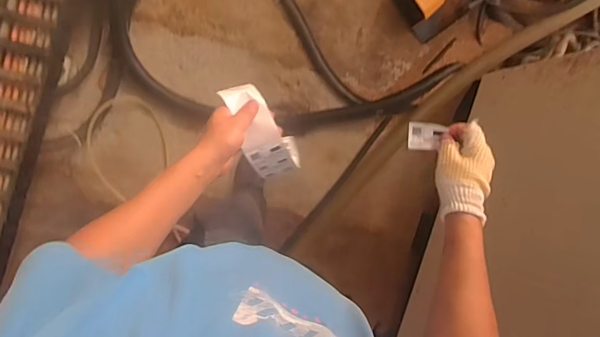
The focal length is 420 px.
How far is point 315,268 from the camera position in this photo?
5.172 ft

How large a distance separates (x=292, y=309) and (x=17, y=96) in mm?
911

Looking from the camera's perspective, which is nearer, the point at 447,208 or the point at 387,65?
the point at 447,208

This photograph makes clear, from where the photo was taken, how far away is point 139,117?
4.817 ft

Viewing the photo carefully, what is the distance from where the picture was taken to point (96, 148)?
4.703ft

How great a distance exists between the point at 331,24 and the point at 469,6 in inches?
18.94

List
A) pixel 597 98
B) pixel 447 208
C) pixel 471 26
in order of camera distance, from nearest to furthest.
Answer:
1. pixel 447 208
2. pixel 597 98
3. pixel 471 26

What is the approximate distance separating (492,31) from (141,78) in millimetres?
1232

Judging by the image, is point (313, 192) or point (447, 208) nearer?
point (447, 208)

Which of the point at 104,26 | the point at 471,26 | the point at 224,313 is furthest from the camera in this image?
the point at 471,26

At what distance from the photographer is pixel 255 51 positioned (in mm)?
1498

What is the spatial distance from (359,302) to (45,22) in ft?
4.47

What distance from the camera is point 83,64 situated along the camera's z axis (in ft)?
4.58

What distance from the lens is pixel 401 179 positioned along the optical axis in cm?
156.0

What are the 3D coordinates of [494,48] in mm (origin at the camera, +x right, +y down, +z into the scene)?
(687, -424, 1498)

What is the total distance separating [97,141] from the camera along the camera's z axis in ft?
4.70

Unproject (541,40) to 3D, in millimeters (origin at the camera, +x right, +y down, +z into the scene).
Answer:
(820, -436, 1437)

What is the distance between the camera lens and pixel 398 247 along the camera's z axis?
1.62 m

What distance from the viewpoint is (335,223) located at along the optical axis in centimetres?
157.4

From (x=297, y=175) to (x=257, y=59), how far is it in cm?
43.8

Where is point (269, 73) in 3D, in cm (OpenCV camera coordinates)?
(-10.8, -34.1, 151.4)

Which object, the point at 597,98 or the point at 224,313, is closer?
the point at 224,313

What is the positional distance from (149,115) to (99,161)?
0.23m
